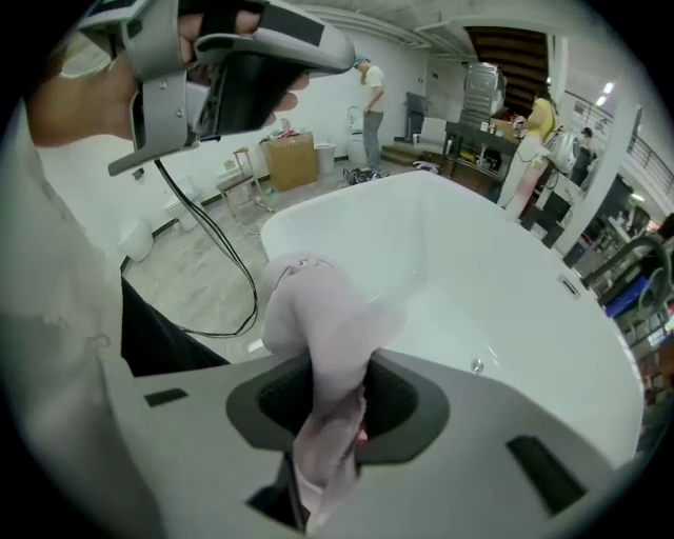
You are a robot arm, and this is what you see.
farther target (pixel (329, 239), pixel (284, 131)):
Pixel (284, 131)
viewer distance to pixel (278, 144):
60.9 inches
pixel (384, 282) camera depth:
25.7 inches
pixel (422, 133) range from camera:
80.1 inches
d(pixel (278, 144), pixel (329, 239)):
74.6 inches
